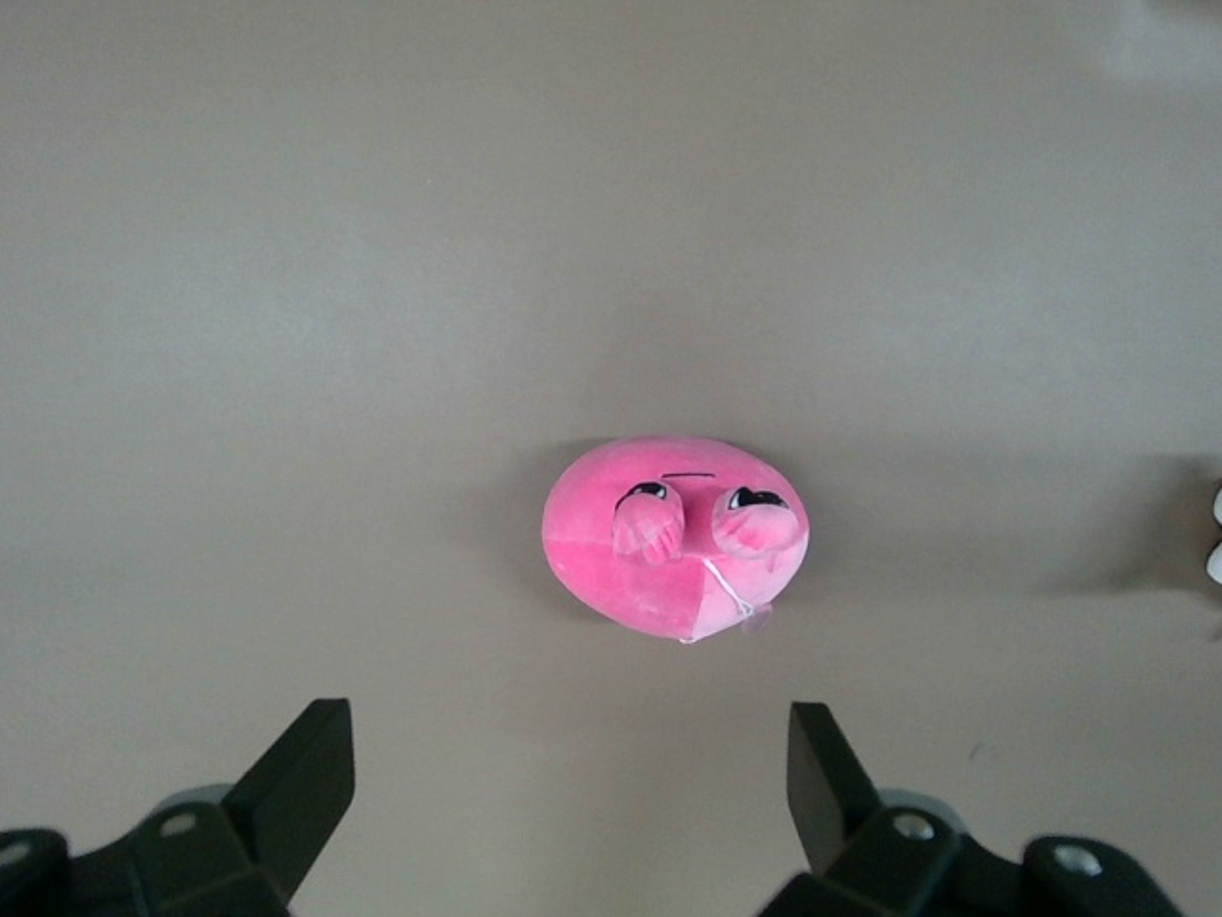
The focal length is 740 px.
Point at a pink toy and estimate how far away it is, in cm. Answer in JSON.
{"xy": [674, 541], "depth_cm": 44.9}
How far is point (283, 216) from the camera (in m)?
0.57
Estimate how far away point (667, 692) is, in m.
0.63
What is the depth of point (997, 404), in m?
0.62
